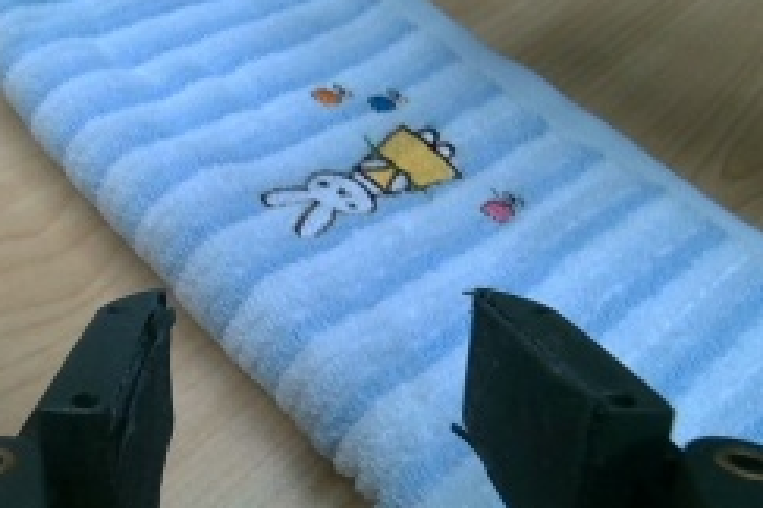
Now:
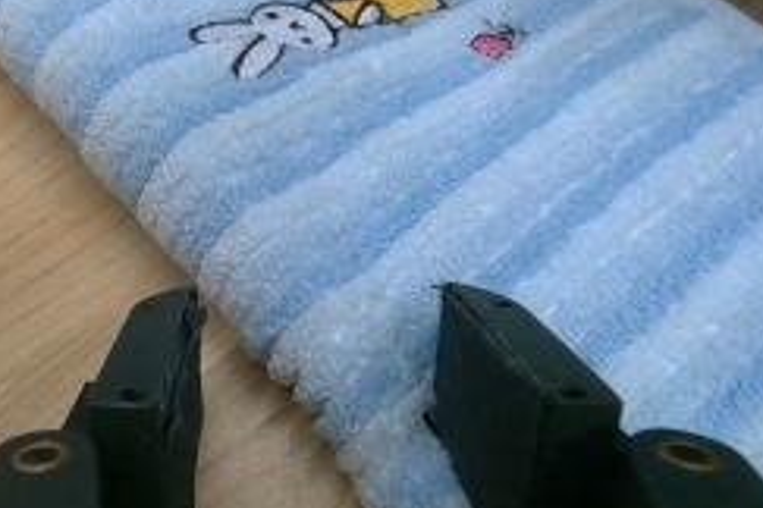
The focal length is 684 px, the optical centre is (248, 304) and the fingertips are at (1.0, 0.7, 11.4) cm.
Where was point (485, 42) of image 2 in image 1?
[492, 207]
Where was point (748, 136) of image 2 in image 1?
[702, 292]
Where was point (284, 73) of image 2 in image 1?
[336, 233]
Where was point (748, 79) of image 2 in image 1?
[700, 245]
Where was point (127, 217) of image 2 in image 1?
[210, 345]
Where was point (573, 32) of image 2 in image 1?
[561, 203]
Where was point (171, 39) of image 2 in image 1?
[246, 203]
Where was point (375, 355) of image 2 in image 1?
[416, 451]
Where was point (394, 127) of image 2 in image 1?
[424, 278]
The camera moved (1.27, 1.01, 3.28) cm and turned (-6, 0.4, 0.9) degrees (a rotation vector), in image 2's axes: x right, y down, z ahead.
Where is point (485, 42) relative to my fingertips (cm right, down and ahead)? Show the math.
Match in image 1: (492, 207)
Lens distortion: small
With the camera's turn undone = (492, 207) rotated by (6, -0.4, -0.9) degrees = (490, 129)
Disparity in y = 129 - 42 = 87 px
Pixels from centre = 129 - 304 = -175 px
Depth = (focal length × move down - pixels from centre × move ahead) / disparity = (684 × 1.01 - (-175) × 3.28) / 87 = (690.84 - (-574)) / 87 = 1264.84 / 87 = 14.5 cm
Right of the camera = (x - centre x) × depth / focal length = (485 - 248) × 14.5 / 684 = 5.0 cm
Down from the camera = (y - centre y) × depth / focal length = (42 - 304) × 14.5 / 684 = -5.6 cm
From the fingertips = (right, down, depth) - fingertips = (5.0, -5.6, 14.5) - (1.0, 0.7, 11.4) = (4.0, -6.3, 3.1) cm
If I closed now, would that point be between the fingertips? no
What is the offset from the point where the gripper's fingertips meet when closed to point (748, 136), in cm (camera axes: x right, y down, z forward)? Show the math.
Match in image 1: (702, 292)
Lens distortion: small
With the camera's turn undone = (702, 292) rotated by (6, -0.4, -0.9) degrees = (698, 213)
Disparity in y = 213 - 136 = 77 px
Pixels from centre = 213 - 304 = -91 px
Depth = (focal length × move down - pixels from centre × move ahead) / disparity = (684 × 1.01 - (-91) × 3.28) / 77 = (690.84 - (-298.48)) / 77 = 989.32 / 77 = 12.8 cm
Right of the camera ≈ 9.5 cm
Down from the camera ≈ -3.2 cm
From the fingertips = (right, down, depth) - fingertips = (9.5, -3.2, 12.8) - (1.0, 0.7, 11.4) = (8.5, -3.9, 1.4) cm
If I closed now, would that point be between the fingertips? no
